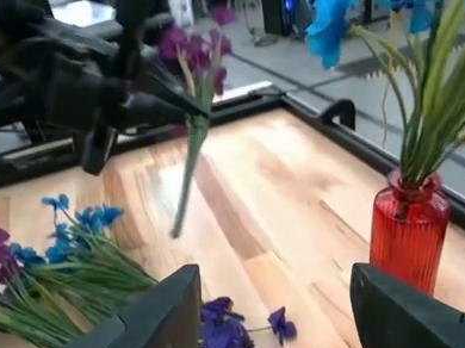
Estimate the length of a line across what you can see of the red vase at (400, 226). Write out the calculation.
Physical span ≈ 5.1 cm
Edges: (371, 221), (445, 236)
Span in the image = √((445 − 371)² + (236 − 221)²) = 76 px
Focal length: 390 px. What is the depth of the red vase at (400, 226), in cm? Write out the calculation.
Distance = focal length × physical span ÷ span in the image = 390 × 5.1 ÷ 76 = 26.2 cm
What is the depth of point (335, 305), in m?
0.349
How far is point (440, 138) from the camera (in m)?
0.224
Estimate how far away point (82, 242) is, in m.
0.437
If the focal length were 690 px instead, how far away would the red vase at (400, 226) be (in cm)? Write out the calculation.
Distance = focal length × physical span ÷ span in the image = 690 × 5.1 ÷ 76 = 46.3 cm
